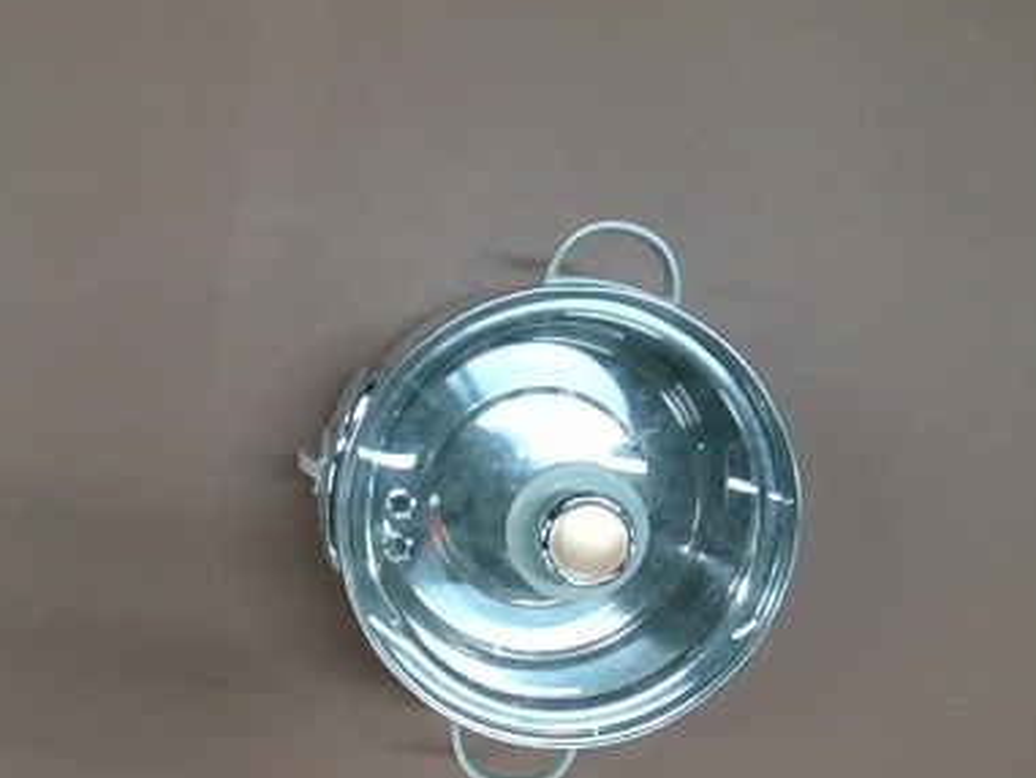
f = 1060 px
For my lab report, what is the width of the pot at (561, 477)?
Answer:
241 millimetres
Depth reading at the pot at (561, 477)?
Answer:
510 millimetres
